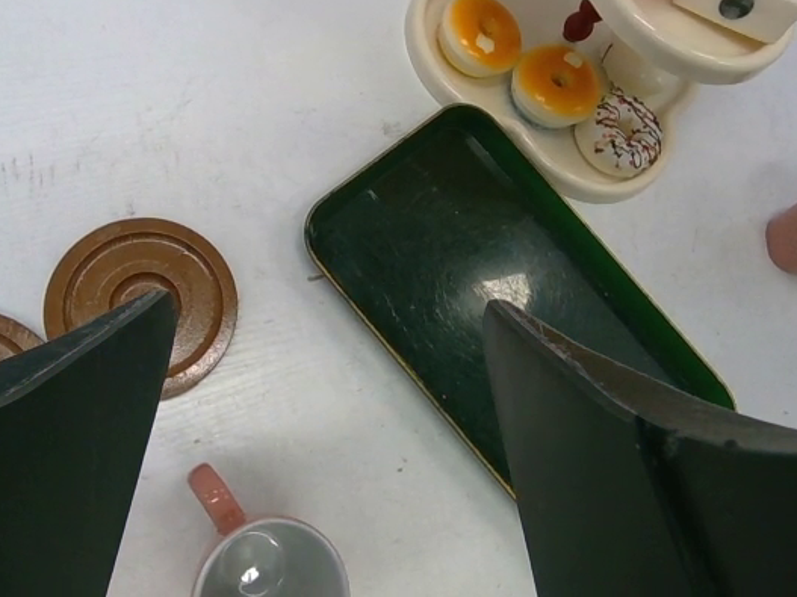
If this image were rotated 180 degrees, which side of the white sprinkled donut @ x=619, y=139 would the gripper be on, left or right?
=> Right.
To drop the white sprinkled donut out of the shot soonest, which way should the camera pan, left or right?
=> Left.
